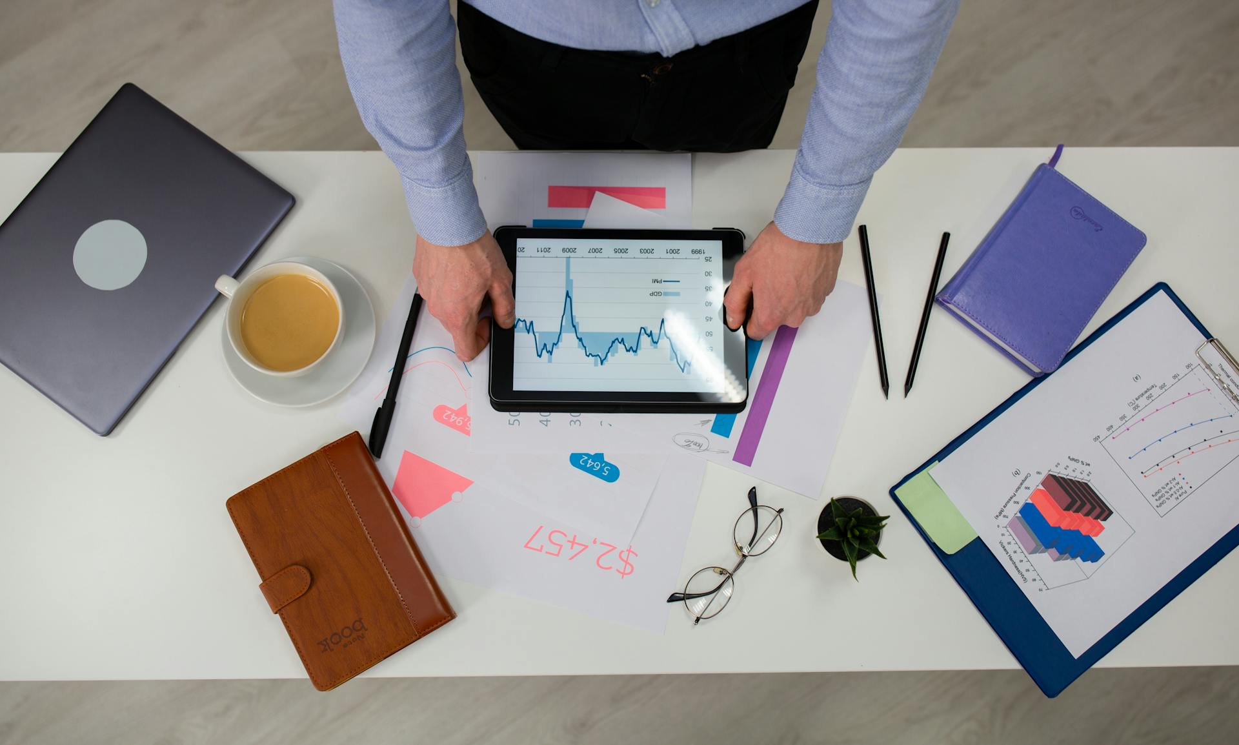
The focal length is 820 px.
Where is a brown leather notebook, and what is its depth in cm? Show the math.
Location: (337, 563)
Edge pixels: (293, 464), (382, 657)
Size in pixels = √((382 − 293)² + (657 − 464)²) = 213 px
Real size ≈ 20.5 cm
Distance = focal length × real size ÷ size in pixels = 820 × 20.5 ÷ 213 = 78.9 cm
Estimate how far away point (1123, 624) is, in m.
0.813
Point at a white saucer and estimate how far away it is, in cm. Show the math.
Location: (328, 367)
Edge pixels: (263, 401), (370, 299)
Size in pixels = √((370 − 263)² + (401 − 299)²) = 148 px
Real size ≈ 15.1 cm
Distance = focal length × real size ÷ size in pixels = 820 × 15.1 ÷ 148 = 83.7 cm
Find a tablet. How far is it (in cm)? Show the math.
Location: (619, 324)
Edge pixels: (493, 326), (741, 331)
Size in pixels = √((741 − 493)² + (331 − 326)²) = 248 px
Real size ≈ 24.7 cm
Distance = focal length × real size ÷ size in pixels = 820 × 24.7 ÷ 248 = 81.7 cm
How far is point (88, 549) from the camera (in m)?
0.834
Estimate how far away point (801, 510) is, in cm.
84.0
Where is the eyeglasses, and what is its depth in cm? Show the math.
Location: (723, 579)
Edge pixels: (690, 615), (772, 507)
Size in pixels = √((772 − 690)² + (615 − 507)²) = 136 px
Real size ≈ 13.7 cm
Distance = focal length × real size ÷ size in pixels = 820 × 13.7 ÷ 136 = 82.6 cm
